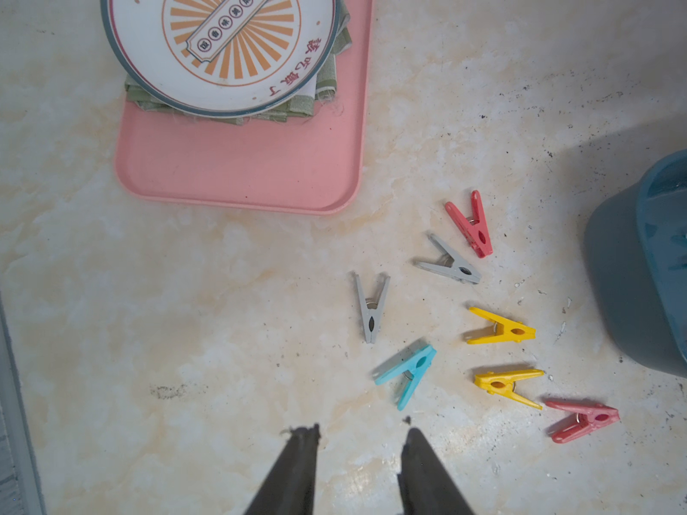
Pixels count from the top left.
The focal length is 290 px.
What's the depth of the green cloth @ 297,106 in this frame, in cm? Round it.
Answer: around 27 cm
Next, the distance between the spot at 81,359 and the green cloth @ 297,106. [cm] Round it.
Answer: around 28 cm
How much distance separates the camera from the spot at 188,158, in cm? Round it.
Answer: around 27 cm
